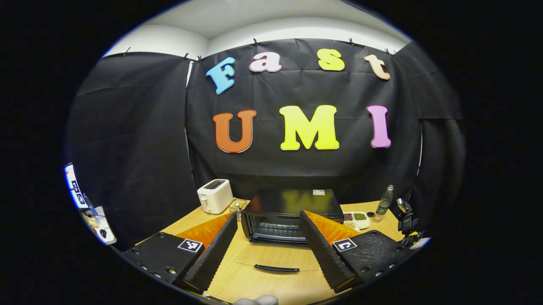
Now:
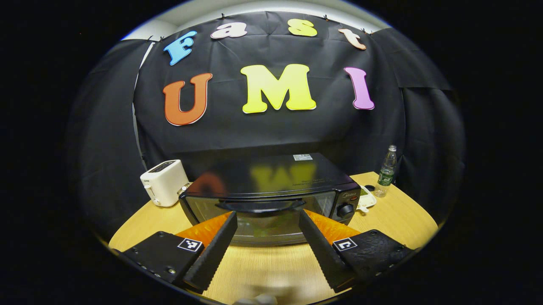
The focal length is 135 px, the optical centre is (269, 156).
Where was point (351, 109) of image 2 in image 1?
[369, 148]
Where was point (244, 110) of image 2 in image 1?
[282, 147]
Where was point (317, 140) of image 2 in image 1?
[337, 174]
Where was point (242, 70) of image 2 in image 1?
[281, 110]
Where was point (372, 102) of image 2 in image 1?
[389, 139]
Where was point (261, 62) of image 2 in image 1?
[296, 103]
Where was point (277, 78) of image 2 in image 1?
[309, 120]
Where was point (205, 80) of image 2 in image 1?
[251, 117]
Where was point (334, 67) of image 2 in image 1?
[359, 105]
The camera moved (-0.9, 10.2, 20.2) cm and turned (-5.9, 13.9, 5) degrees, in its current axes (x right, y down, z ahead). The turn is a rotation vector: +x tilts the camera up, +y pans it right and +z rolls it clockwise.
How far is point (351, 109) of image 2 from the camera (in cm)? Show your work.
Same point in image 1: (369, 148)
Lens distortion: too large to triangulate
Estimated depth: about 59.5 cm
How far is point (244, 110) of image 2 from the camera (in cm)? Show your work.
Same point in image 1: (282, 147)
Lens distortion: too large to triangulate
Estimated depth: about 59.7 cm
